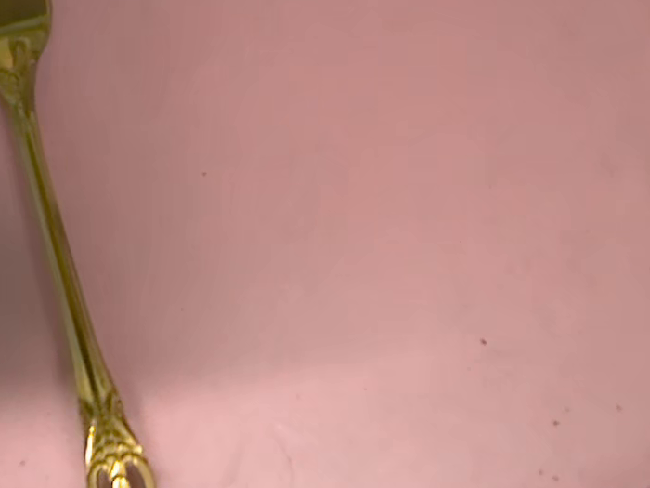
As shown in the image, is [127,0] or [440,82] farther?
[440,82]

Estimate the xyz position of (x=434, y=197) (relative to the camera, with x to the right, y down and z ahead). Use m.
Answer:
(0.025, -0.011, 0.175)

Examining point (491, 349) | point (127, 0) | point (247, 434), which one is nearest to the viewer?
point (127, 0)

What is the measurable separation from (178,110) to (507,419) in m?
0.111

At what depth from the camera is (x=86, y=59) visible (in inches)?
5.52

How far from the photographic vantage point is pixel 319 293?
16.6 centimetres

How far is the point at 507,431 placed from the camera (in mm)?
187

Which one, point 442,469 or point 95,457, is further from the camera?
point 442,469

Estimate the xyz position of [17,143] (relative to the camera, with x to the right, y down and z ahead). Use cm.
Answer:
(-7.2, -2.2, 13.6)

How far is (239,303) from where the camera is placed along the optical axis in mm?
159

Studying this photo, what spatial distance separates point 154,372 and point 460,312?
3.07 inches

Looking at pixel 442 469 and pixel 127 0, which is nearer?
pixel 127 0

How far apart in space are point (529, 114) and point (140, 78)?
0.098 meters

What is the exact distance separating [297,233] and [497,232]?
0.166ft

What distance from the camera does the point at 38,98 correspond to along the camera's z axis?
137 mm

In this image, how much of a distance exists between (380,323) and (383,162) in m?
0.038

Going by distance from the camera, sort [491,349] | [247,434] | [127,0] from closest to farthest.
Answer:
[127,0] → [247,434] → [491,349]

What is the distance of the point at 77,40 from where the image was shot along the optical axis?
5.47 inches

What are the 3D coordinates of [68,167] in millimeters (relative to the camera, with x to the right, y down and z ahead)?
(-61, -17, 141)

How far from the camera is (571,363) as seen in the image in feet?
0.629

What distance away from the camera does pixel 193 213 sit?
153 millimetres

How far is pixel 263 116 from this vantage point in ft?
0.516
